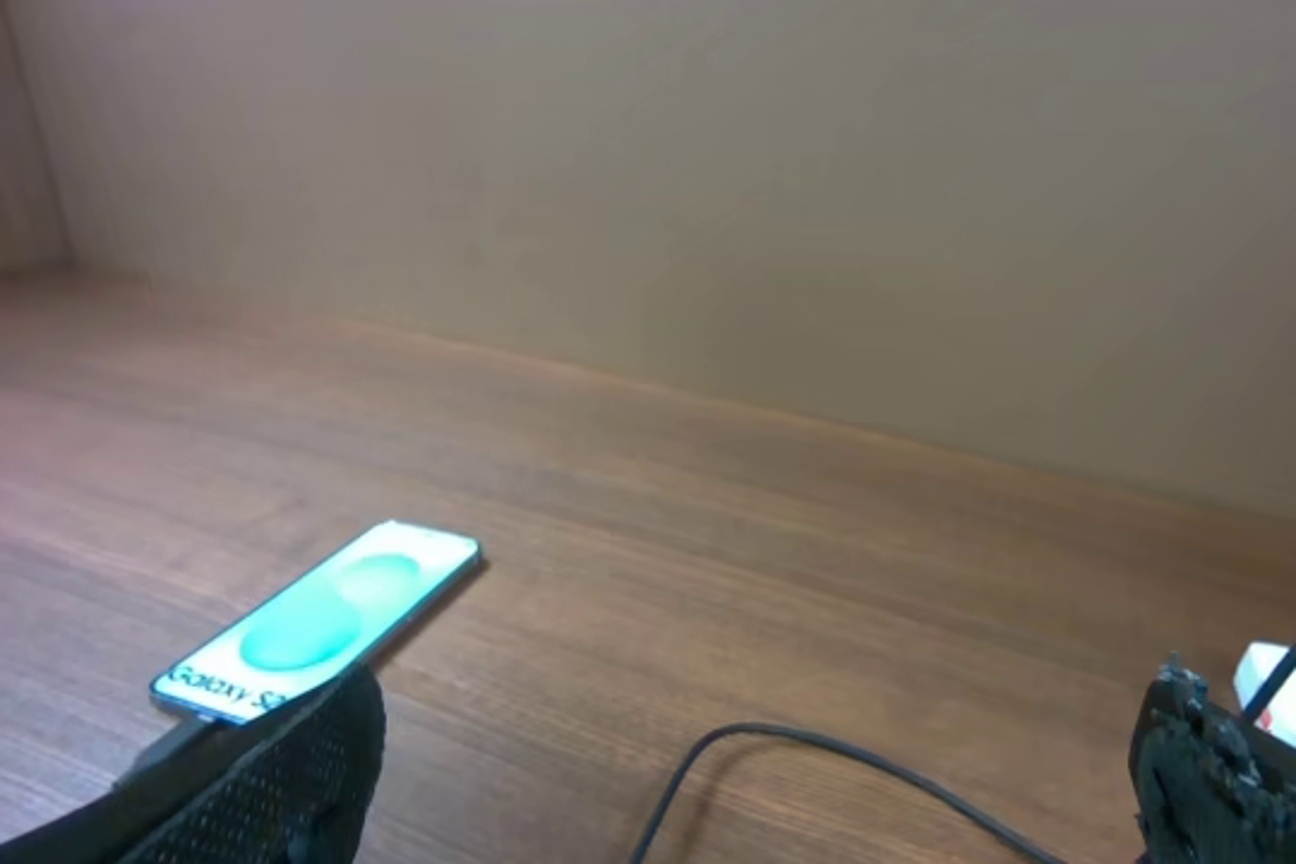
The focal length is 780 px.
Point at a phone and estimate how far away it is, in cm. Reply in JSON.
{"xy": [332, 615], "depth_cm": 36.9}
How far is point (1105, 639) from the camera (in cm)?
42.1
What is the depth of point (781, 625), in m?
0.41
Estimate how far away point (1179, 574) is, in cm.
48.7
